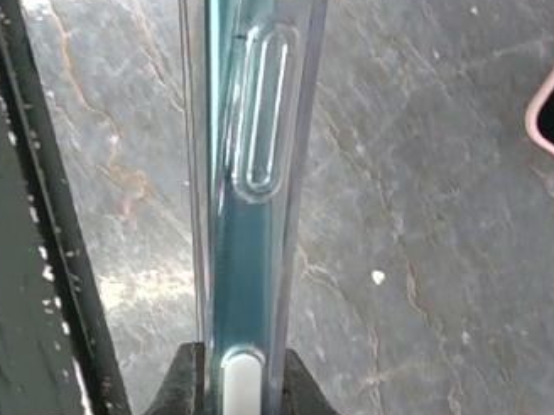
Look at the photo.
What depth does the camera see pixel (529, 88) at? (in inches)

14.1 in.

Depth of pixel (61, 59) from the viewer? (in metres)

0.380 m.

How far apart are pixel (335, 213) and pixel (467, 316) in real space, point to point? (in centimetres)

8.7 cm.

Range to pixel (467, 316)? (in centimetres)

37.6 cm.

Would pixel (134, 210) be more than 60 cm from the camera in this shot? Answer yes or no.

No.

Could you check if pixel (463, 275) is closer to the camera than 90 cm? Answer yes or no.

Yes.

